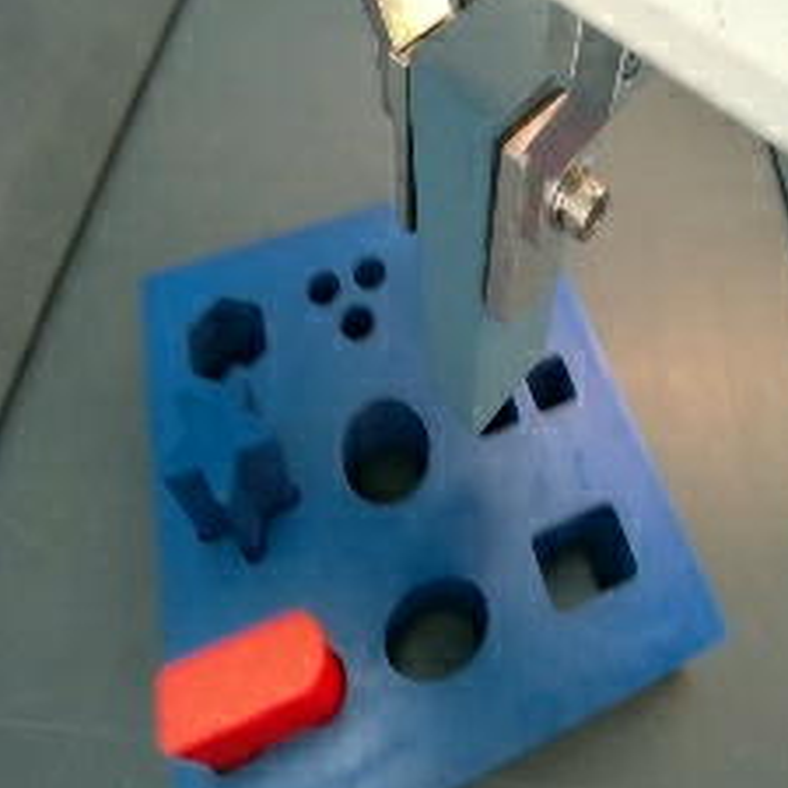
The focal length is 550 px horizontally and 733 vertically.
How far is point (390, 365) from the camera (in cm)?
28.5
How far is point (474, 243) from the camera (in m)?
0.137
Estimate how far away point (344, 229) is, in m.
0.322
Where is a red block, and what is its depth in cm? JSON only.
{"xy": [225, 702], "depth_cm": 17.2}
